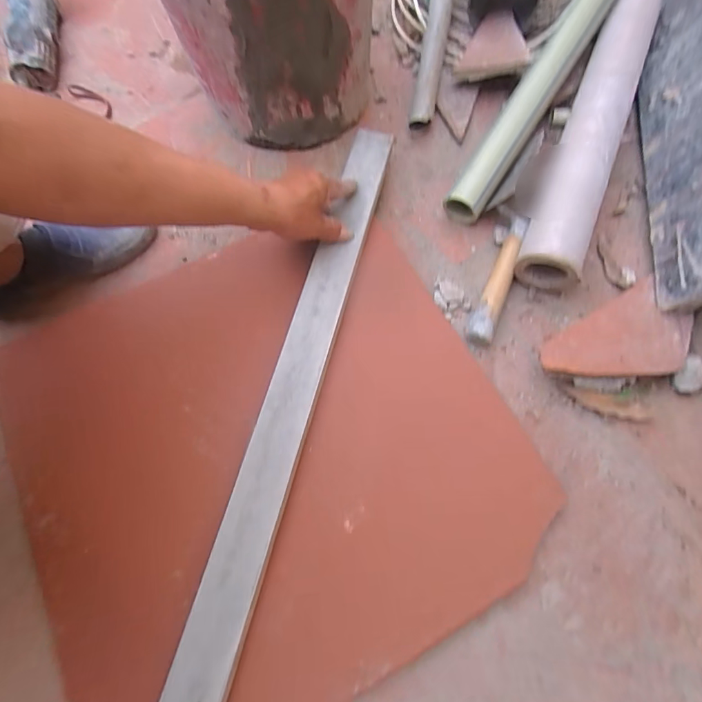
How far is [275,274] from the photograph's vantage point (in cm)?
50.4

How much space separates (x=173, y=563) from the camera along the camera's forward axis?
0.417 meters

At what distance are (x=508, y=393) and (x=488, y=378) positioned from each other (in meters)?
0.028

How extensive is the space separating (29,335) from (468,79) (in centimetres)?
69.5

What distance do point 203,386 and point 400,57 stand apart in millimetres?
622

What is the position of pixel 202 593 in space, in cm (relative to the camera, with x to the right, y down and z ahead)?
(-13.3, 21.9, 38.6)

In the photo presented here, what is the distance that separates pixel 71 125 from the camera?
29.9 centimetres

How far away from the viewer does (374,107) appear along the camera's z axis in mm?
660

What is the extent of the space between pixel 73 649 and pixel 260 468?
0.756ft

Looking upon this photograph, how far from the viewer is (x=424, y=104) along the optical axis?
59.6 centimetres

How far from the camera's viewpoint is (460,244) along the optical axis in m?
0.559

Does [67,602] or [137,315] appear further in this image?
[137,315]

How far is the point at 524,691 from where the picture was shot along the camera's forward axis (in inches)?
15.25

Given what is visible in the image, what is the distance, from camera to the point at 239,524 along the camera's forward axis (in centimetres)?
40.7

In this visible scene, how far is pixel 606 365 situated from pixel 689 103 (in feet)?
1.259

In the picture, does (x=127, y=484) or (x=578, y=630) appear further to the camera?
(x=127, y=484)

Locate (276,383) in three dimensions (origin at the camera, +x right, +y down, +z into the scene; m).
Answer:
(-0.078, 0.034, 0.449)

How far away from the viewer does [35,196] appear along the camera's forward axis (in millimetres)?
309

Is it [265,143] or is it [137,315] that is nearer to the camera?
[137,315]

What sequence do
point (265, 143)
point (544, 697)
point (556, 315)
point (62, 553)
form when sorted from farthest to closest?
1. point (265, 143)
2. point (556, 315)
3. point (62, 553)
4. point (544, 697)

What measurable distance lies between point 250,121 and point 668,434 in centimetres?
65.6

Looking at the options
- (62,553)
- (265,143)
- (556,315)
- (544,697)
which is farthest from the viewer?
(265,143)

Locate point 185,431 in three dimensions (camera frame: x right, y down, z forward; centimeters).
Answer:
(-18.1, 8.9, 47.0)
